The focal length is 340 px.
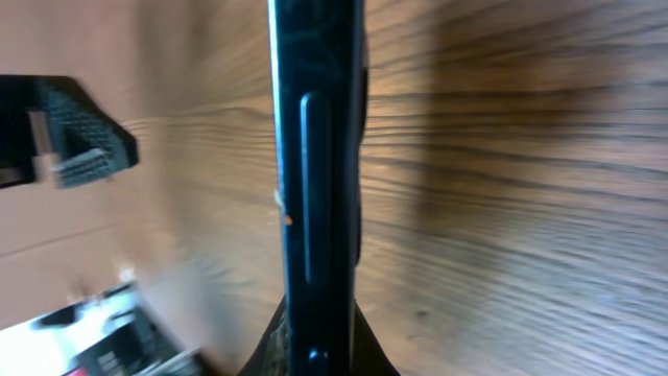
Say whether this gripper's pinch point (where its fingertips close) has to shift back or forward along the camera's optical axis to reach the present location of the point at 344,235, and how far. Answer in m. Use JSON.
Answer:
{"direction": "back", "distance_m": 0.041}

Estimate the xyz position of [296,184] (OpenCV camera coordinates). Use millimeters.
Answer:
(-5, 0, 51)

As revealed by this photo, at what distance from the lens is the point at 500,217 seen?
0.14 meters

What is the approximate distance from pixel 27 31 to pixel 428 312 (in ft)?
2.79

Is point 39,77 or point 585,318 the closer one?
point 585,318

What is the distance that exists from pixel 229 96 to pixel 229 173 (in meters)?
0.07

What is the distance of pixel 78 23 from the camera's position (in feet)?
1.71

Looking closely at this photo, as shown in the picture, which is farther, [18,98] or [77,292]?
[77,292]

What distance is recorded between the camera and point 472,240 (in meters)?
0.15

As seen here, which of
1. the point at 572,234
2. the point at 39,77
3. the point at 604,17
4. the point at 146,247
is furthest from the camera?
the point at 146,247

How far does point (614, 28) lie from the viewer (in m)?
0.10

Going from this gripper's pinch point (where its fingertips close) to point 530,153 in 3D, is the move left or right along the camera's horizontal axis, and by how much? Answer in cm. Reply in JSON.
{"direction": "right", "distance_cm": 7.2}

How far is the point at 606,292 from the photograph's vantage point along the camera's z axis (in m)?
0.12

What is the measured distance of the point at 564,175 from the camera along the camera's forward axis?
0.380 ft

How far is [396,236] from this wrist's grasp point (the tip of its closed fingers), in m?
0.09

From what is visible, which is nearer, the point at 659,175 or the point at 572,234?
the point at 659,175

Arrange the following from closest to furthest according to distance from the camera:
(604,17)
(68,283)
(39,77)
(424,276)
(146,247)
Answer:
1. (604,17)
2. (424,276)
3. (39,77)
4. (146,247)
5. (68,283)

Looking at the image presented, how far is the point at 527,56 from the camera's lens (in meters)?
0.11

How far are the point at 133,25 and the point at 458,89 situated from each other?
37.2 centimetres

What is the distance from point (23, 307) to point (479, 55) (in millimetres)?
976

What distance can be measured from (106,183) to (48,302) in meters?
0.30

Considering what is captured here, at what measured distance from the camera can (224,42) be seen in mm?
242

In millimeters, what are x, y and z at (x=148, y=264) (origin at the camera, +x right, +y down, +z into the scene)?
(-345, 148, 637)

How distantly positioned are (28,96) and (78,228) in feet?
2.44

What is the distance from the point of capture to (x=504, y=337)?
0.15m

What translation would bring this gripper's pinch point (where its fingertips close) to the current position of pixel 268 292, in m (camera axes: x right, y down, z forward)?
(-0.055, 0.060, 0.208)

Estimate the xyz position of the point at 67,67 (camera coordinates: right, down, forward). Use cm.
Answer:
(-52.2, -23.6, 66.4)
